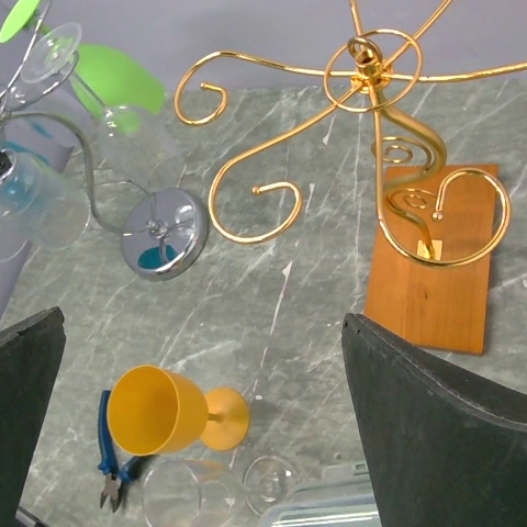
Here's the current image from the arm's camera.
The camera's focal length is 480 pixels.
TCP advance needed to reach the gold rack at [372, 76]:
17.8 cm
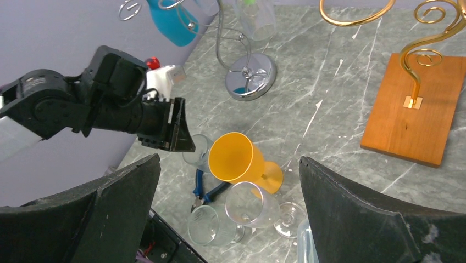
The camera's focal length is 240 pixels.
TCP advance needed to reach the orange cup at [238, 165]:
15.8 cm
